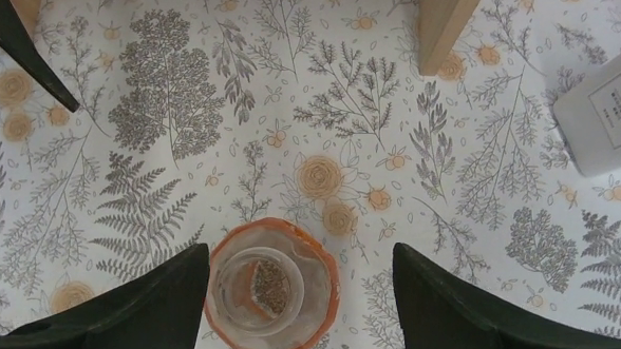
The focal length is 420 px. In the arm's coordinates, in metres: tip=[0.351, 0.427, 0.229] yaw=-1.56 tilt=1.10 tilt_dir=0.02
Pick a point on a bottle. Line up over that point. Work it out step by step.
Bottle: at (597, 114)
Where the gripper would land: (304, 277)
Error right in the image ≈ 0.228 m
Error up in the image ≈ 0.124 m
Image right, in the arm's axes = (cos(yaw), sin(yaw)) = (cos(-1.56), sin(-1.56)) = (0.011, -1.000)
Image up, in the arm's axes = (-sin(yaw), cos(yaw)) = (1.000, 0.011)
Move = error right · image right + error up · image up = 0.228 · (0.011, -1.000) + 0.124 · (1.000, 0.011) = (0.127, -0.227) m
Goal = tip + move = (0.351, 0.427) + (0.127, -0.227) = (0.478, 0.200) m
Distance to move = √(0.127² + (-0.227)²) = 0.260 m
Already lined up (within 0.02 m)? 0.260 ≥ 0.02, so no
